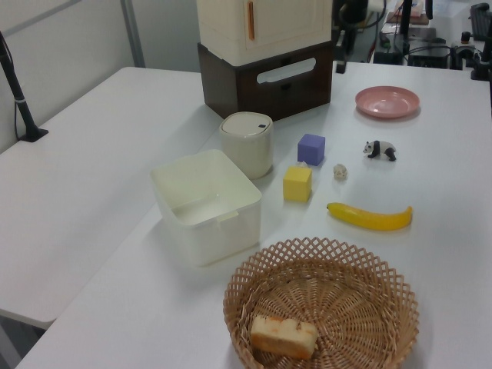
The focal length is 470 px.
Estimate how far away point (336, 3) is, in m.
0.99
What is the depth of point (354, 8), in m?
0.97
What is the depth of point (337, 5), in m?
0.99
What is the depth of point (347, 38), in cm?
101.7
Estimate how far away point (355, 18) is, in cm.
98.8
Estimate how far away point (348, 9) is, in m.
0.98
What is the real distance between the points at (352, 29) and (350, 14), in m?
0.06
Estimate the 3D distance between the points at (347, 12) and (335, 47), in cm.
7.3
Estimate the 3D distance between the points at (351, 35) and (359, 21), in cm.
3.7
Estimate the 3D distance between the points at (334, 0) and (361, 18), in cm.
6.9
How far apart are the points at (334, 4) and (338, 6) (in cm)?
1.2
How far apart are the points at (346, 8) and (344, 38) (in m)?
0.06
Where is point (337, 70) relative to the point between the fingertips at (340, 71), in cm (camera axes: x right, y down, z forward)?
-1.0, -0.2, -0.5
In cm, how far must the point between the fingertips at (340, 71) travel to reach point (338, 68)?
2.0
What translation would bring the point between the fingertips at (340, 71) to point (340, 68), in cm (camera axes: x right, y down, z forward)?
-0.4, -0.4, -2.0
